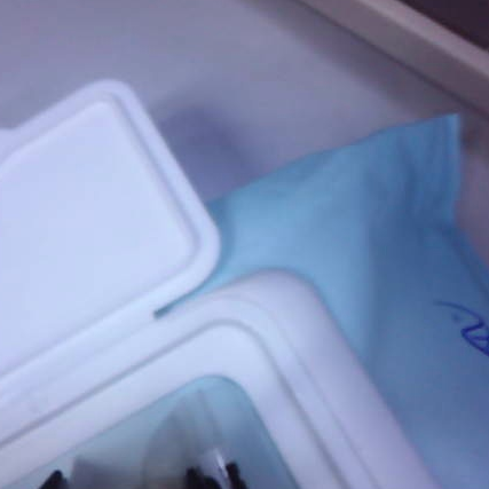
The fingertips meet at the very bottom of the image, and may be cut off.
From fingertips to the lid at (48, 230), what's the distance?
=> About 5.5 centimeters straight-line.
